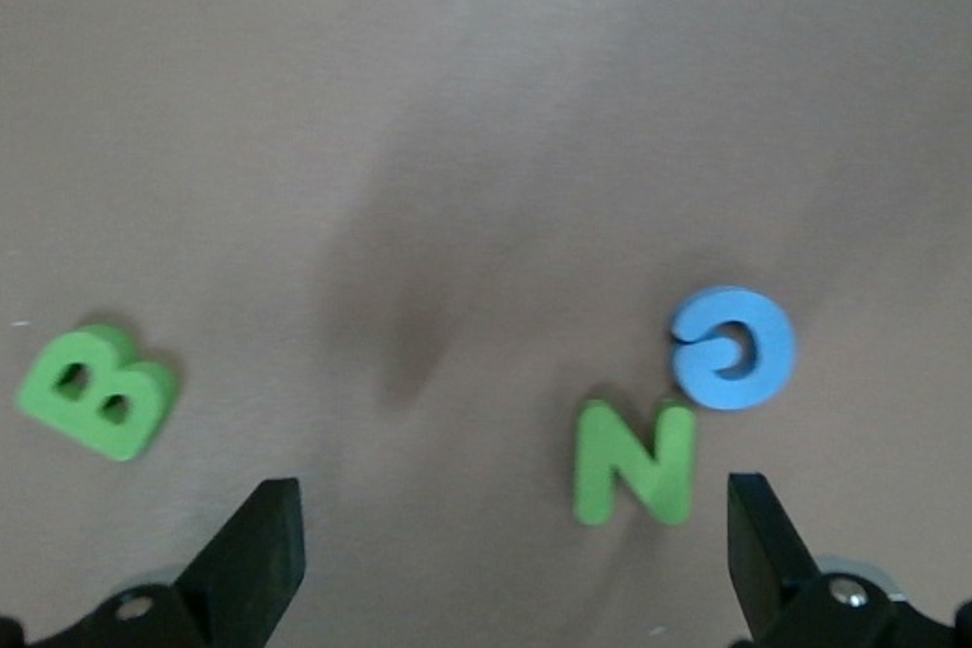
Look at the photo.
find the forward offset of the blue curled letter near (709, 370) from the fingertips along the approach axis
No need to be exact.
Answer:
Approximately 2 centimetres
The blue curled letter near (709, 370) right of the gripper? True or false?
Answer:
True
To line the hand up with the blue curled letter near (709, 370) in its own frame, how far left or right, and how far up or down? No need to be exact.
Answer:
Right by 5 centimetres / up by 2 centimetres
